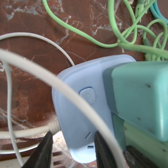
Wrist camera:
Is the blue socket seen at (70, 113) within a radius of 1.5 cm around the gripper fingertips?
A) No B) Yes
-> A
